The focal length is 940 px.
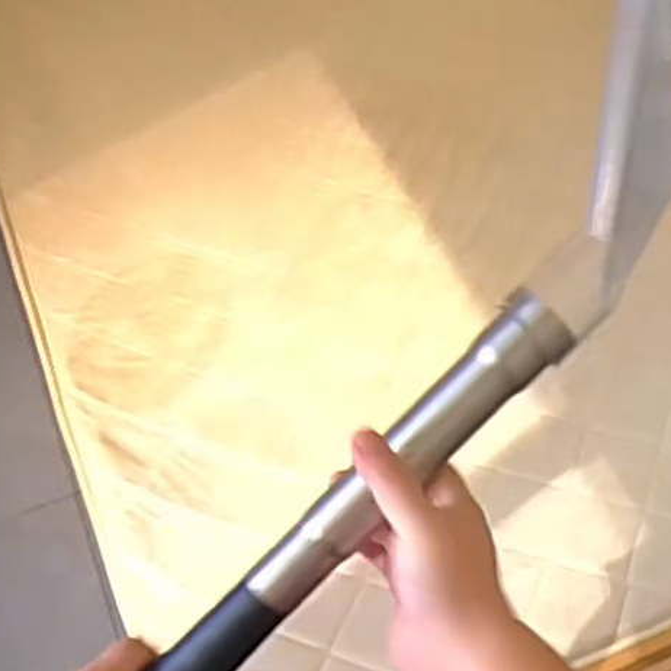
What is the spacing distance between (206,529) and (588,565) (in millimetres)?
493

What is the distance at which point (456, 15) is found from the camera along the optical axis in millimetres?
1873

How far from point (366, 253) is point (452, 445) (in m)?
1.040

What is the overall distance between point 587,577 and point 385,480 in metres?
0.734

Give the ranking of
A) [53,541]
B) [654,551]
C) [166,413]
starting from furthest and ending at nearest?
1. [53,541]
2. [166,413]
3. [654,551]

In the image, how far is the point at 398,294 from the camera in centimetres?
145.1

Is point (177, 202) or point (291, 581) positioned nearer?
point (291, 581)

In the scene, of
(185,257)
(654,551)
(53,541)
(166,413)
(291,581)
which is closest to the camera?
(291,581)

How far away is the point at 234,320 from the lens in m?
1.423

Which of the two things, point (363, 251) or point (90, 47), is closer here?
point (363, 251)

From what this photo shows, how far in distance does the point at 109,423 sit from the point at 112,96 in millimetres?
673

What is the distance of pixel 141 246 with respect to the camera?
151.8 centimetres

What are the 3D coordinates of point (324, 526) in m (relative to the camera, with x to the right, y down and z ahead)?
(-0.006, 0.099, 0.484)

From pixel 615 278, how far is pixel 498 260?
100.1 centimetres

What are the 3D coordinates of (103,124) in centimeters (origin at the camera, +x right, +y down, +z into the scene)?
(-36.7, -33.4, 169.9)

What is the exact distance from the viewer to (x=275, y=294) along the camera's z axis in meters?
1.461

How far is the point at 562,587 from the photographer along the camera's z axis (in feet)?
3.522

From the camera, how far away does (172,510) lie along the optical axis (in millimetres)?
1226

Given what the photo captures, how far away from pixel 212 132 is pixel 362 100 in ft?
0.854

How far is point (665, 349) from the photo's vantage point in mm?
1304

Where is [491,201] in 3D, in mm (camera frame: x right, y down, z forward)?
(262, -219, 1587)

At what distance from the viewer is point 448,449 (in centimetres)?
48.6

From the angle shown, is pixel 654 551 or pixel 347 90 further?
pixel 347 90
